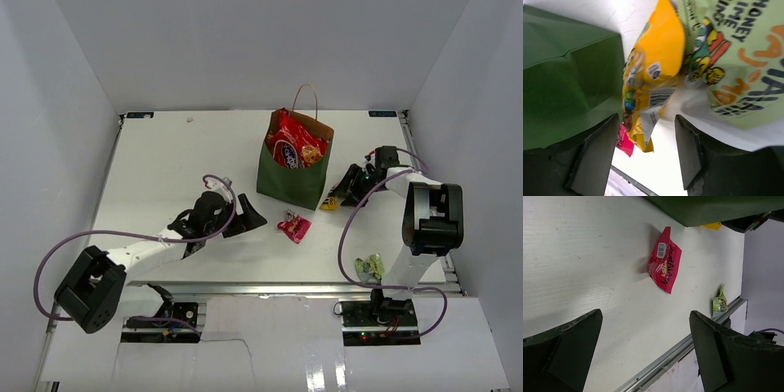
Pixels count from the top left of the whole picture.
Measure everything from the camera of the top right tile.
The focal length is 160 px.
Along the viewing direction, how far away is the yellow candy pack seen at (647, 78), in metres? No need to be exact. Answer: 0.09 metres
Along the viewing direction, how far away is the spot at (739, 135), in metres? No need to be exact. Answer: 0.13 metres
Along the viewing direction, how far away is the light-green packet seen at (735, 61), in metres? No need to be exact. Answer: 0.08 metres
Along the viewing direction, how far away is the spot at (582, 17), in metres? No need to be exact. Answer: 0.17 metres
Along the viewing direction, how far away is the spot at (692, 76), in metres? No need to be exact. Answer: 0.09 metres
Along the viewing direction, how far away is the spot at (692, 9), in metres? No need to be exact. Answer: 0.08 metres
